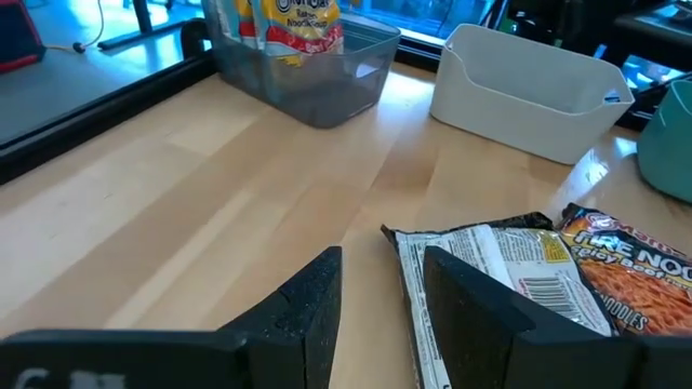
nearer the camera? the spot at [501, 175] or the spot at [103, 257]
Use a full sentence. Answer: Between the spot at [501, 175] and the spot at [103, 257], the one more in the foreground is the spot at [103, 257].
How far from the camera would you say the spot at [413, 268] is? Use a full sentence. Answer: From the viewpoint of this photo, the spot at [413, 268] is 22.1 centimetres away.
What is the depth value of the spot at [79, 61]? Use a full sentence. Answer: Along the camera's viewing axis, the spot at [79, 61] is 211.9 centimetres out.
am i right that the spot at [12, 278] is further from camera than the spot at [449, 227]
Answer yes or no. Answer: no
